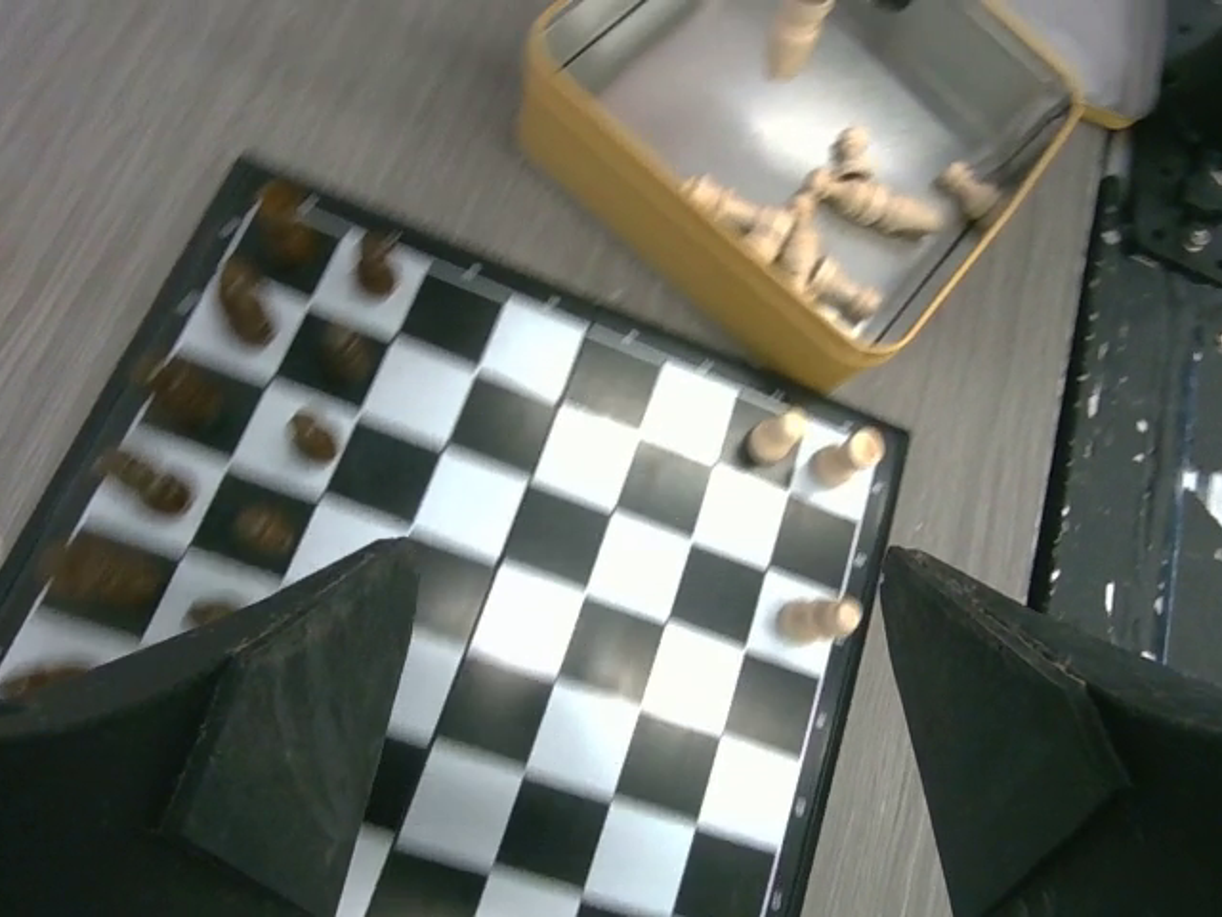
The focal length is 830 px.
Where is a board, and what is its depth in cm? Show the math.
Pixel: (611, 730)
Endpoints: (77, 444), (832, 760)
Span in pixels = √((832 − 77)² + (760 − 444)²) = 818 px
Physical span ≈ 28.2 cm
Distance = focal length × physical span ÷ span in pixels = 830 × 28.2 ÷ 818 = 28.6 cm
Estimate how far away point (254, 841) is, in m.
0.091
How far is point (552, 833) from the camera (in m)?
0.274
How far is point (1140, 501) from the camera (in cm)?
39.1
